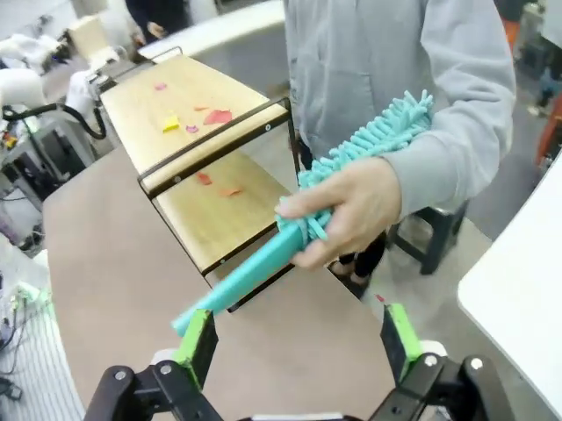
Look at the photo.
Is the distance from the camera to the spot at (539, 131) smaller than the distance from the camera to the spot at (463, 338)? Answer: no
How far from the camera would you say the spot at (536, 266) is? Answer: approx. 54.5 centimetres
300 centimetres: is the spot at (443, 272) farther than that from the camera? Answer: no
